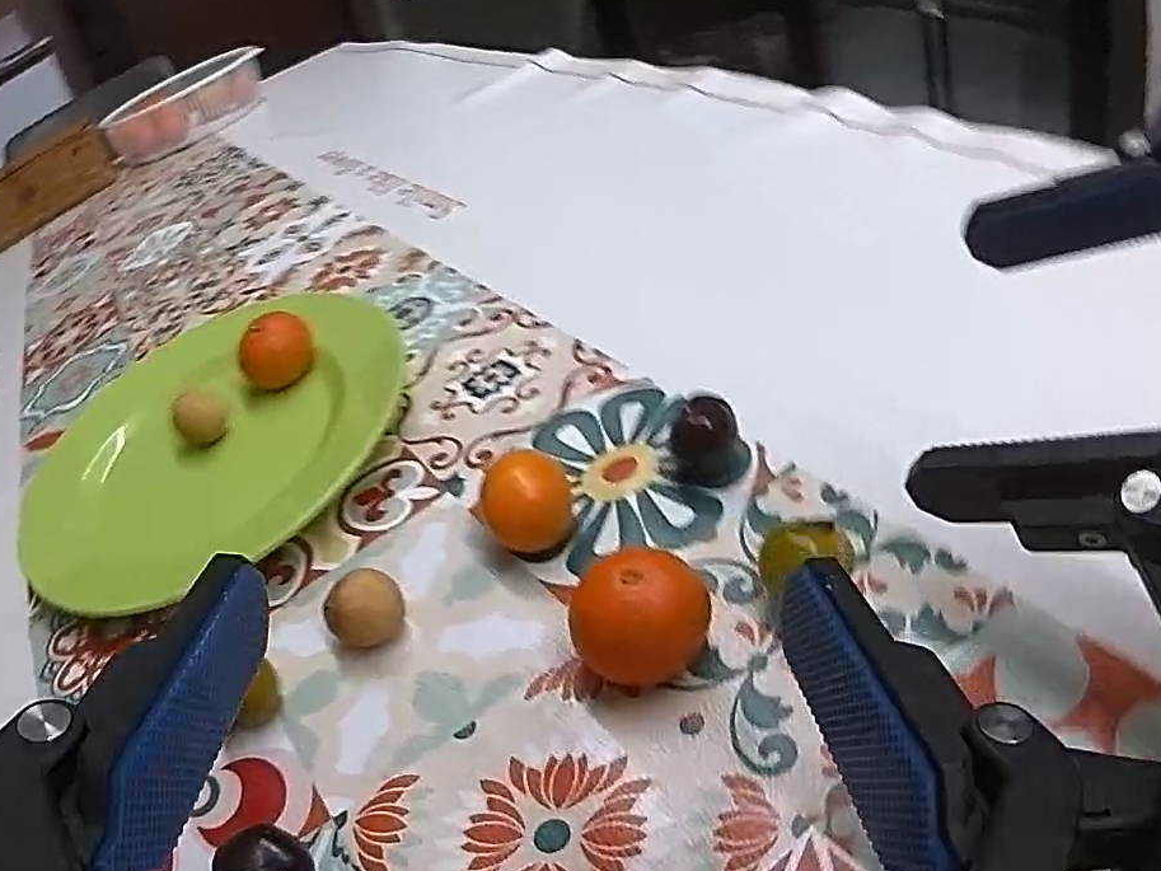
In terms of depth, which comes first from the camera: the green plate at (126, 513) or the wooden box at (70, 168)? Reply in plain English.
Depth-wise, of the green plate at (126, 513) and the wooden box at (70, 168), the nearer is the green plate.
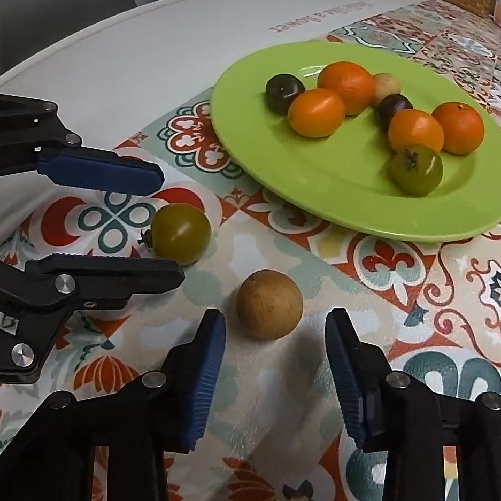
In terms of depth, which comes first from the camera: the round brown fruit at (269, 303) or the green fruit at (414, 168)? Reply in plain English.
Depth-wise, of the round brown fruit at (269, 303) and the green fruit at (414, 168), the nearer is the round brown fruit.
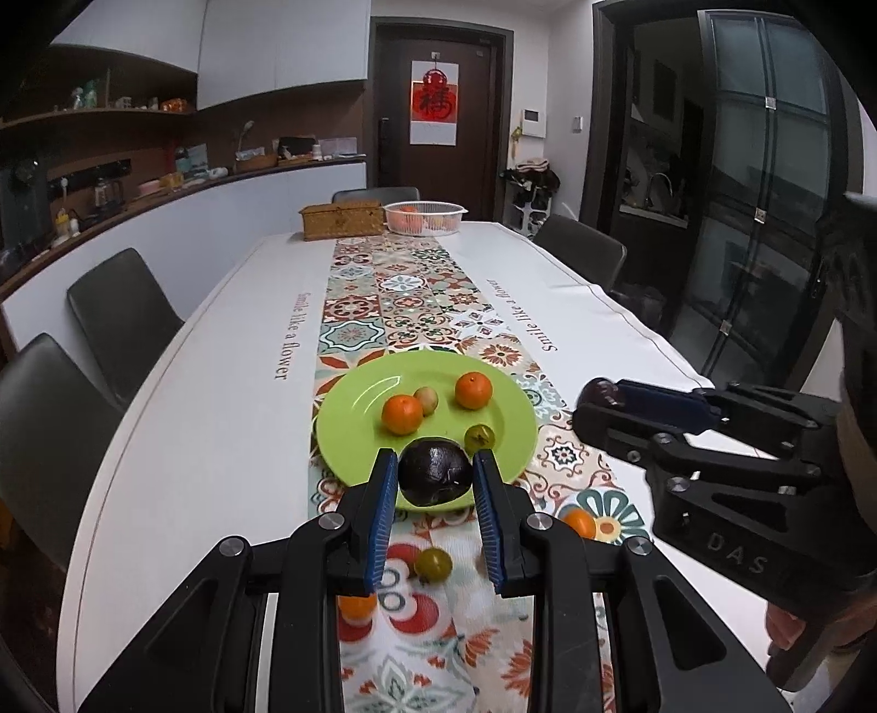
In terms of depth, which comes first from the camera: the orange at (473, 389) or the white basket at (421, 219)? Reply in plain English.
Depth-wise, of the orange at (473, 389) and the white basket at (421, 219), the nearer is the orange.
